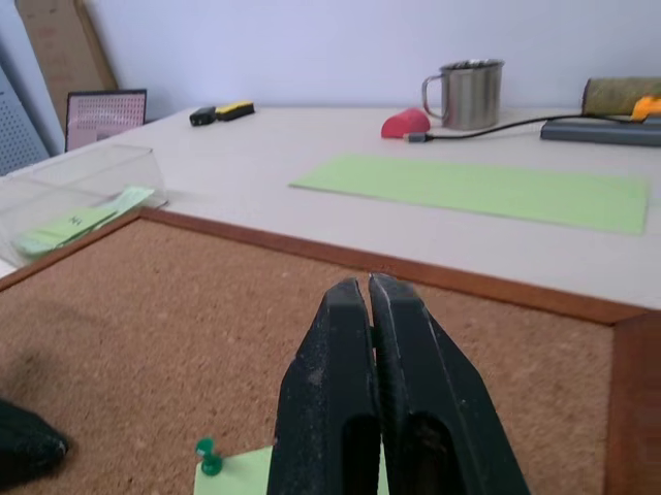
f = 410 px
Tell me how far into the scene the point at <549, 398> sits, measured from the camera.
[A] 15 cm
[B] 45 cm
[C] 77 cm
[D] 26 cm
A
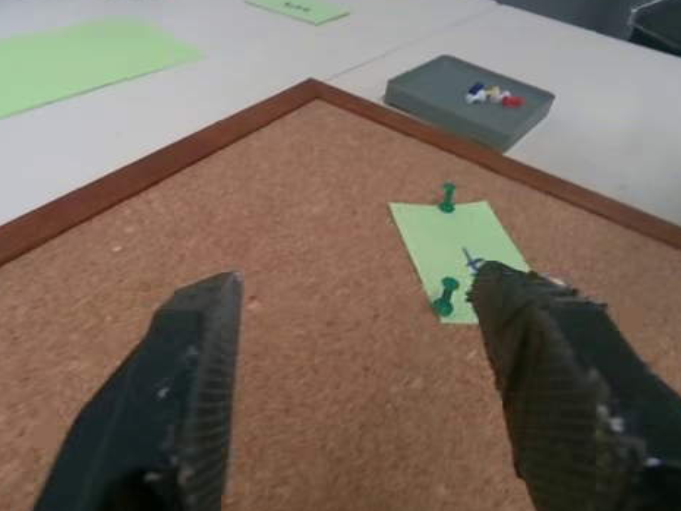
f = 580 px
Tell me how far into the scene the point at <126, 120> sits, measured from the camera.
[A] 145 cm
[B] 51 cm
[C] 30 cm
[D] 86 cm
C
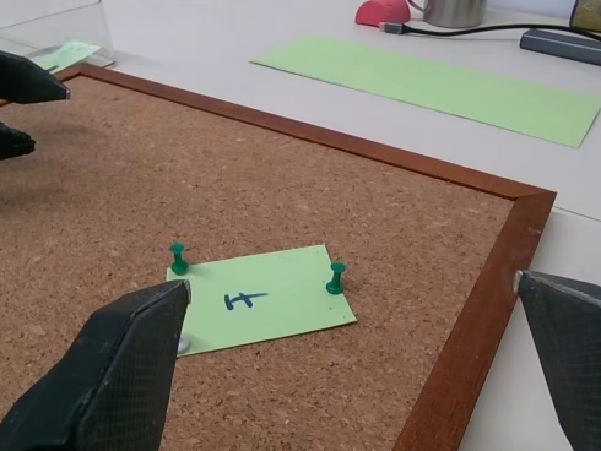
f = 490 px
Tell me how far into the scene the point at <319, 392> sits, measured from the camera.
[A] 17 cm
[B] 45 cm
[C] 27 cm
A
